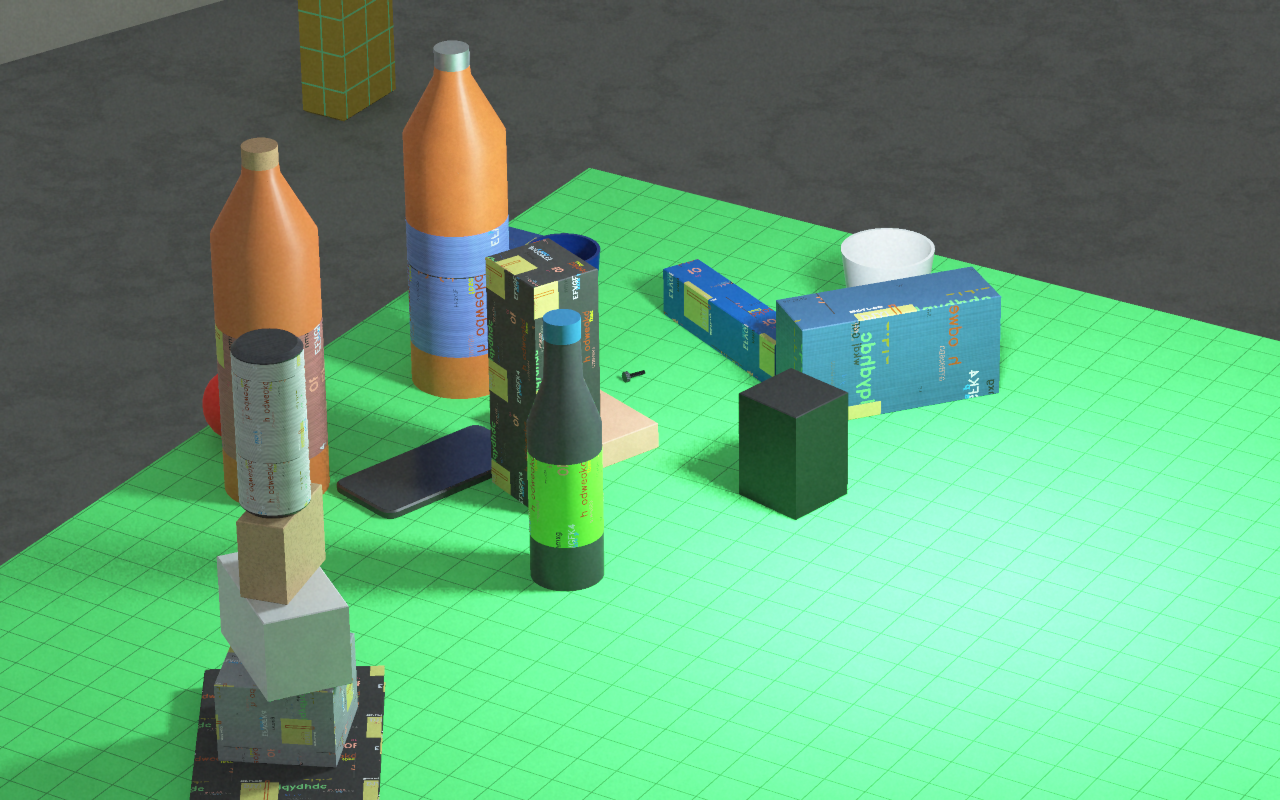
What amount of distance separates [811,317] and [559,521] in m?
0.365

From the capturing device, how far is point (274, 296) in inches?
155.95

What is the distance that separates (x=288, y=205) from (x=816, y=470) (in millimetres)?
485

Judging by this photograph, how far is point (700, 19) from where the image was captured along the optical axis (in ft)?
22.807

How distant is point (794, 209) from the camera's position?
6.387 m

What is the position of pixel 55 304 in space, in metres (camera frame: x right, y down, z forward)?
(-0.737, -0.120, 6.167)

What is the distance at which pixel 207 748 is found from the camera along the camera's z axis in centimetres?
368.6

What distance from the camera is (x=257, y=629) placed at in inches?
141.87

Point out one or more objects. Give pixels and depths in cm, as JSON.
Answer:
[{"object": "bottle", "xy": [452, 225], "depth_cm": 414.5}]

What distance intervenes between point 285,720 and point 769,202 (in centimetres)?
284.0

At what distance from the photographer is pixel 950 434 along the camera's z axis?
415.3 centimetres

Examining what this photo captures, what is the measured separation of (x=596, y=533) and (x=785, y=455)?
0.620 ft

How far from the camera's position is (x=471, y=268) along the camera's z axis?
4166 mm

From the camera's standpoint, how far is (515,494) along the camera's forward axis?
405.8cm

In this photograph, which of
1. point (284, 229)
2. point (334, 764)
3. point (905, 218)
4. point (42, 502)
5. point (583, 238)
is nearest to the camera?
point (334, 764)

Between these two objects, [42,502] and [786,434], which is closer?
[786,434]

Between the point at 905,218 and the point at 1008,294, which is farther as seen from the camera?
the point at 905,218

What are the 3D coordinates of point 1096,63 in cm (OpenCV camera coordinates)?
(63.5, -46.8, 679.6)
